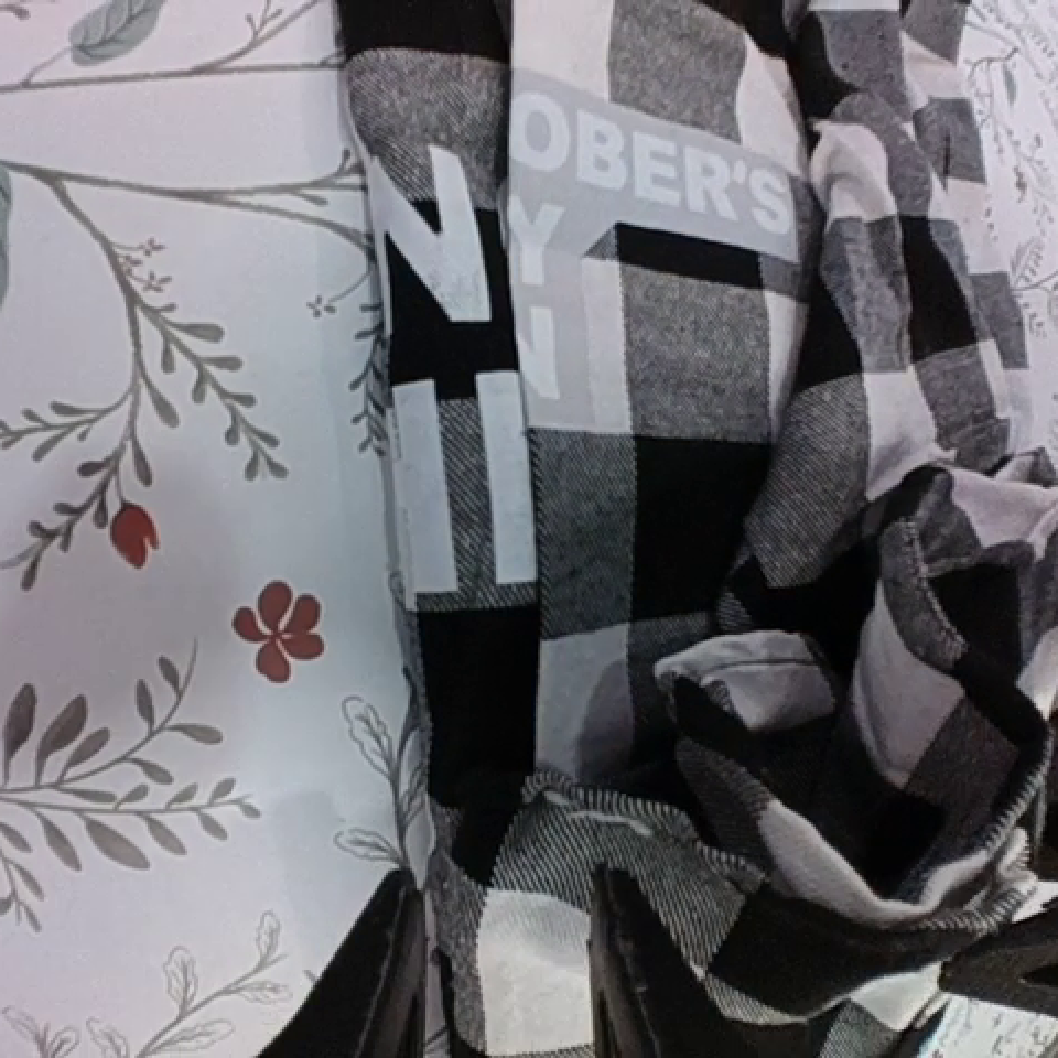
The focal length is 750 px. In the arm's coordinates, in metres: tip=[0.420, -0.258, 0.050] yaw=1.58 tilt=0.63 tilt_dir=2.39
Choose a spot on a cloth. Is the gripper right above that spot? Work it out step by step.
Cloth: at (746, 578)
Where the gripper would land: (453, 846)
Error right in the image ≈ 0.066 m
Error up in the image ≈ 0.039 m
Image right, in the arm's axes = (cos(yaw), sin(yaw)) = (cos(1.58), sin(1.58)) = (-0.009, 1.000)
Image up, in the arm's axes = (-sin(yaw), cos(yaw)) = (-1.000, -0.009)
Move = error right × image right + error up × image up = 0.066 × (-0.009, 1.000) + 0.039 × (-1.000, -0.009) = (-0.040, 0.066) m
Goal = tip + move = (0.420, -0.258) + (-0.040, 0.066) = (0.380, -0.192) m
Distance to move = √((-0.040)² + 0.066²) = 0.077 m
Lined up (within 0.02 m)? 0.077 ≥ 0.02, so no
